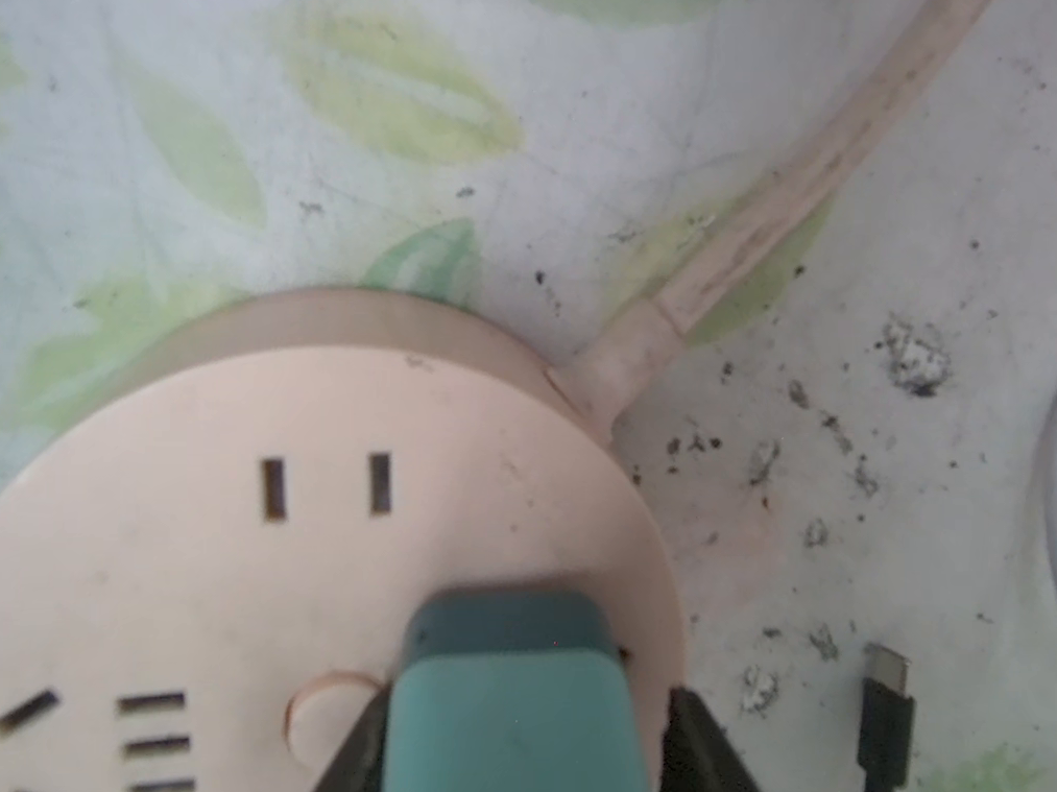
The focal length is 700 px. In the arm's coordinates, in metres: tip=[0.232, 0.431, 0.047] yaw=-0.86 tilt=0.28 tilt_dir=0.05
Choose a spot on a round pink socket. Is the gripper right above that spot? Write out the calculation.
Round pink socket: pixel (202, 592)
Going straight down, the gripper lands at: (492, 579)
Gap right in the image ≈ -0.038 m
Gap up in the image ≈ 0.025 m
Image right, in the arm's axes = (cos(yaw), sin(yaw)) = (cos(-0.86), sin(-0.86)) = (0.652, -0.758)
Image up, in the arm's axes = (-sin(yaw), cos(yaw)) = (0.758, 0.652)
Move = gap right * image right + gap up * image up = -0.038 * (0.652, -0.758) + 0.025 * (0.758, 0.652) = (-0.006, 0.045) m
New position = tip + move = (0.232, 0.431) + (-0.006, 0.045) = (0.226, 0.476) m
Length of the move = sqrt((-0.006)^2 + 0.045^2) = 0.045 m
Lined up (within 0.02 m)? 0.045 >= 0.02, so no
